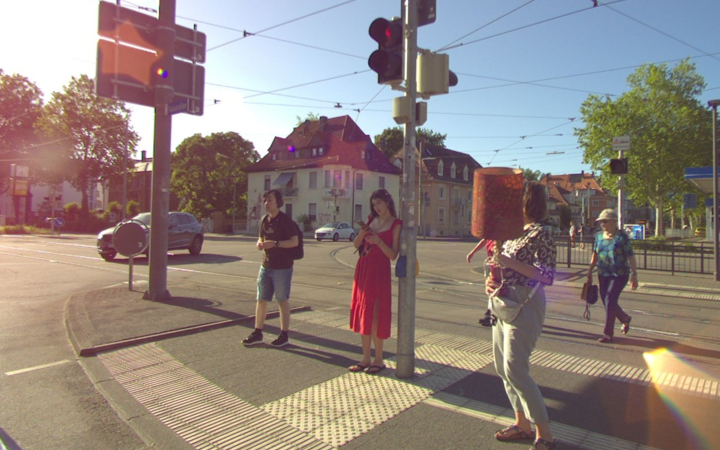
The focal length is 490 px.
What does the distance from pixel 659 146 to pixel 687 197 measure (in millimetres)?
19723

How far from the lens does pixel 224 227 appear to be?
60.3 m

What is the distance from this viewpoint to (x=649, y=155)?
41778mm

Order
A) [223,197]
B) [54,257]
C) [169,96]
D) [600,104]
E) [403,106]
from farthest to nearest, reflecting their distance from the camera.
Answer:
1. [223,197]
2. [600,104]
3. [54,257]
4. [169,96]
5. [403,106]

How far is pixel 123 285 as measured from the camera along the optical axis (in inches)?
379

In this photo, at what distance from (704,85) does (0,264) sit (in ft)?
176

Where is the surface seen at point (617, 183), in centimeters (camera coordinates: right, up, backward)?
(2621, 407, -4798)

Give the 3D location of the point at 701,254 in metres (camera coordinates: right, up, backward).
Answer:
(19.14, -1.64, -26.40)

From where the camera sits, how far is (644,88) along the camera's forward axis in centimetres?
4675

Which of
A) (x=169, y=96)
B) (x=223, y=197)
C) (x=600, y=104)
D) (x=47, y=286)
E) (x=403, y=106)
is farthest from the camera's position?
(x=223, y=197)

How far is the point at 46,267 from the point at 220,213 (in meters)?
46.8

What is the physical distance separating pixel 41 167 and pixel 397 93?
78447mm

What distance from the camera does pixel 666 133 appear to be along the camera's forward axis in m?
42.3

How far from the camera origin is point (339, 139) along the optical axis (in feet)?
174

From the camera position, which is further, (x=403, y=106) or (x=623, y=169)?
(x=623, y=169)

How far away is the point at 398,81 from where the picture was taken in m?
4.20

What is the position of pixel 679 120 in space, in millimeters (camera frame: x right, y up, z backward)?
(30196, 9595, -44069)

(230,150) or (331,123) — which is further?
(230,150)

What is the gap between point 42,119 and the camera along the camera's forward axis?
55.4 m

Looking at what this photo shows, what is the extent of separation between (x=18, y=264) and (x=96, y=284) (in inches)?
238

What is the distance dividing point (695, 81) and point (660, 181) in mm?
9699

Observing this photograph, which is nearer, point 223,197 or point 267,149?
point 267,149

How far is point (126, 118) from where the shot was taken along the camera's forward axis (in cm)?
6196
